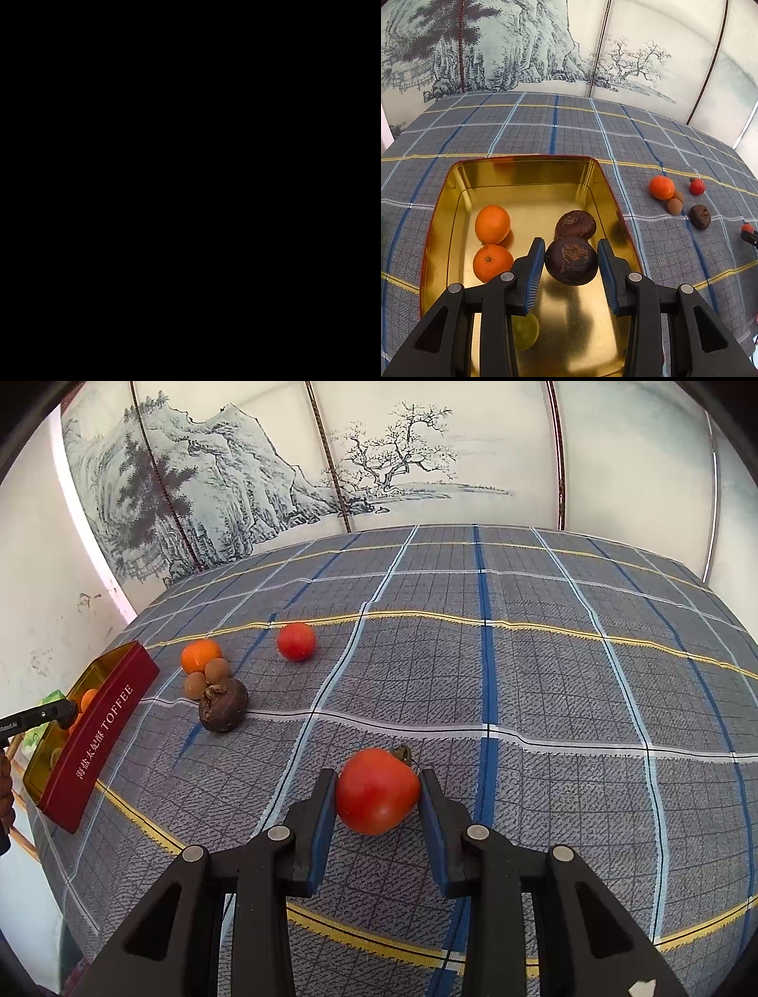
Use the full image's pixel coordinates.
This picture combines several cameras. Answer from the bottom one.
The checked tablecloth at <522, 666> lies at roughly 178 millimetres from the camera.
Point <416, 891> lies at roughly 102 millimetres from the camera.
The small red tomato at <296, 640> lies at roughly 212 millimetres from the camera.
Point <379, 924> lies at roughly 95 millimetres from the camera.
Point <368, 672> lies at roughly 201 millimetres from the camera.
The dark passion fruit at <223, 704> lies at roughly 179 millimetres from the camera.
